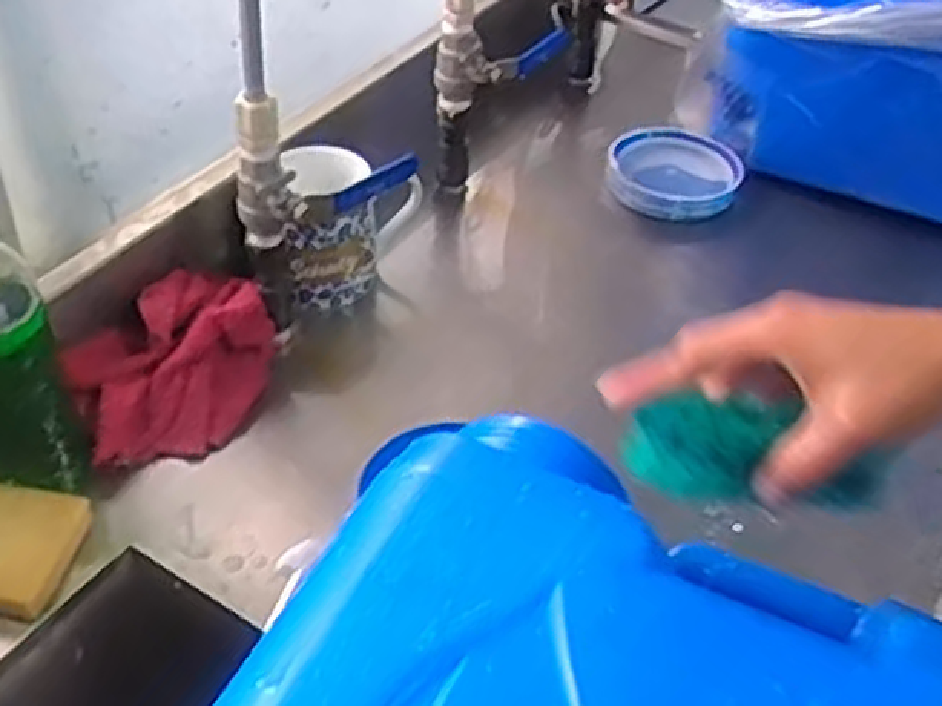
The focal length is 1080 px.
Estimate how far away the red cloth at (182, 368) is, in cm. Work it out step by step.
Opposite edges: (59, 352), (276, 352)
Physical size ≈ 15.4 cm
Size in the image = 276 - 59 = 217 px
Distance = focal length · physical size / size in the image = 1080 · 15.4 / 217 = 76.6 cm
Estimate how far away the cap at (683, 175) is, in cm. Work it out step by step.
Opposite edges: (605, 174), (745, 174)
Physical size ≈ 13.2 cm
Size in the image = 745 - 605 = 140 px
Distance = focal length · physical size / size in the image = 1080 · 13.2 / 140 = 101.8 cm
